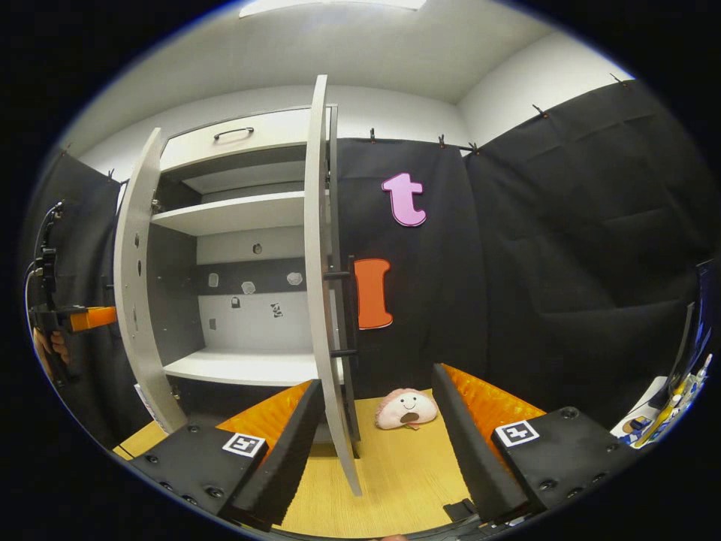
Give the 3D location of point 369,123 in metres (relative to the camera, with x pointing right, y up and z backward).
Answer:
(0.054, 1.253, -1.497)

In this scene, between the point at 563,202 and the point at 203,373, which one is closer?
the point at 203,373

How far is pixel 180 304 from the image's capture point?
0.565 meters

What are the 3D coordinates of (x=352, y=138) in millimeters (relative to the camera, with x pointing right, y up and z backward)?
(-47, 737, -1024)

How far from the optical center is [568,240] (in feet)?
1.945

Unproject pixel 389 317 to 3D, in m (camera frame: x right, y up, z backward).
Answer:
(0.111, -0.205, -0.906)

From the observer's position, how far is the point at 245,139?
1.546 ft

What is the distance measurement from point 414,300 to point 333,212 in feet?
1.921

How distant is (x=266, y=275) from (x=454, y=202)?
0.826 metres

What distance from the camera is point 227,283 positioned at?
0.704 m

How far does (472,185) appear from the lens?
3.280ft

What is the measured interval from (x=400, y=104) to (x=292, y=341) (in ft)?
7.081

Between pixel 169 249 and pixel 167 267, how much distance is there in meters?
0.059

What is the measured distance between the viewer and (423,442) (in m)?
0.499

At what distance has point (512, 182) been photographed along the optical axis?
2.614 feet

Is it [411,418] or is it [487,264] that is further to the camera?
[487,264]

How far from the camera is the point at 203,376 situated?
417 millimetres

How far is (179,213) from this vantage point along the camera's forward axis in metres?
0.432

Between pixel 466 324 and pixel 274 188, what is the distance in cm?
92.6

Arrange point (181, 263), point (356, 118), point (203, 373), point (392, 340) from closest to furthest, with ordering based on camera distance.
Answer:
point (203, 373)
point (181, 263)
point (392, 340)
point (356, 118)

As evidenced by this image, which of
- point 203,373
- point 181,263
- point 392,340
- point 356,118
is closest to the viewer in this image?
point 203,373

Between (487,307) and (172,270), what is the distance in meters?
1.157

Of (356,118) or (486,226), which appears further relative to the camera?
(356,118)
